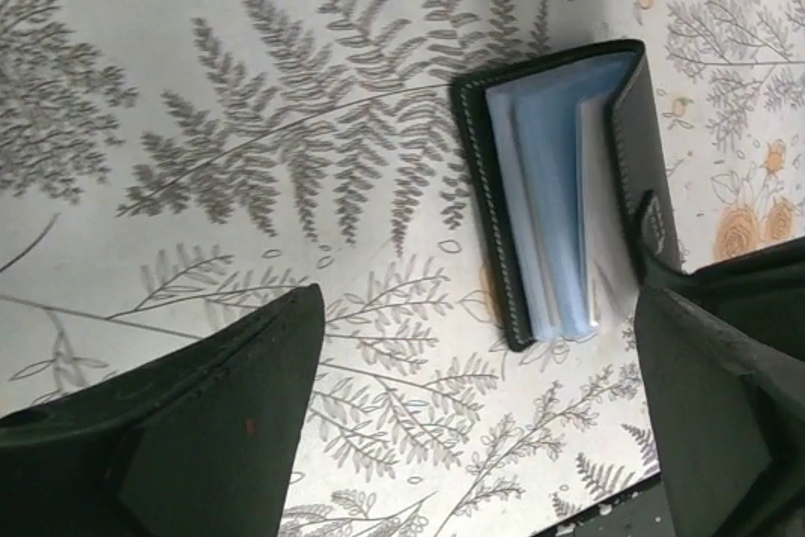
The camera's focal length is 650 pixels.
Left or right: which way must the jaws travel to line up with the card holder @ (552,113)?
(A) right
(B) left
(A) right

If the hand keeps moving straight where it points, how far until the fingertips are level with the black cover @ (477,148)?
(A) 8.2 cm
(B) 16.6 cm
(A) 8.2 cm

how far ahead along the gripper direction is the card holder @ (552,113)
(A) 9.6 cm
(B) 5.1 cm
(A) 9.6 cm

